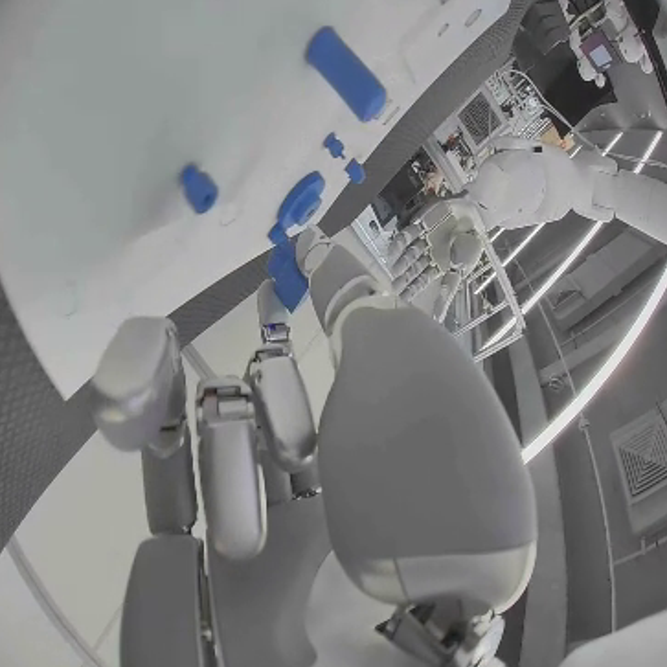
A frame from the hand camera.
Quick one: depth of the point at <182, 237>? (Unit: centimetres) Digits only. 14.0
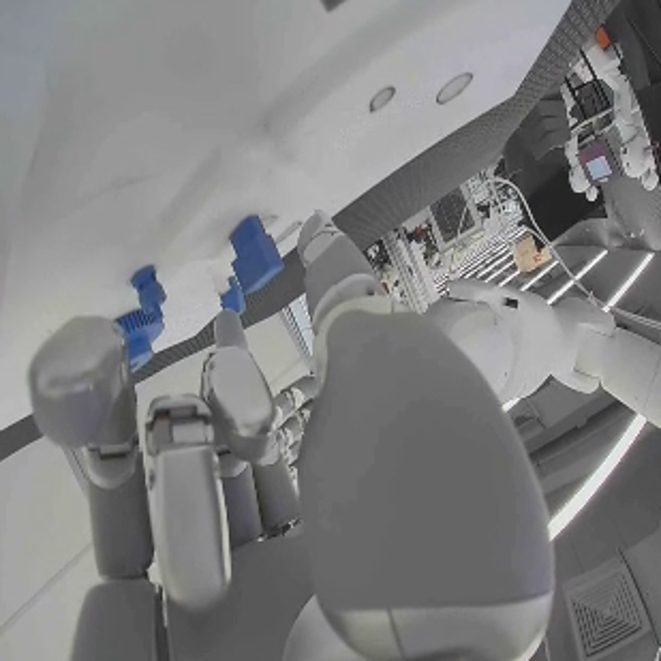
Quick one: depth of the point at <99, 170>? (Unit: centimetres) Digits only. 6.0
